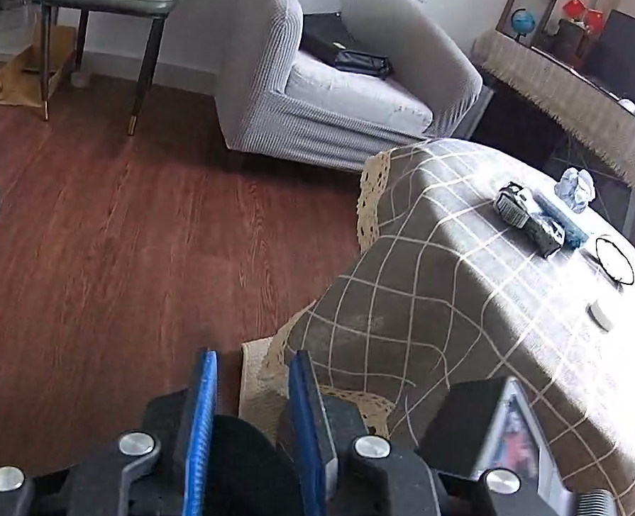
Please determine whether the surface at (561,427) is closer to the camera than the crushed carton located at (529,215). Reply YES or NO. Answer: YES.
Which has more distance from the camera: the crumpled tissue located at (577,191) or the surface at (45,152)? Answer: It's the surface at (45,152).
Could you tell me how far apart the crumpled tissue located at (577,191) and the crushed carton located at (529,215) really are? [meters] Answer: My estimate is 0.18 m.
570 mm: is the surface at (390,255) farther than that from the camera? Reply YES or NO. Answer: NO.
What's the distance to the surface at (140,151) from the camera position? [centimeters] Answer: It's roughly 116 cm from the lens.
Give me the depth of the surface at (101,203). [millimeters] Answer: That's 944 mm.
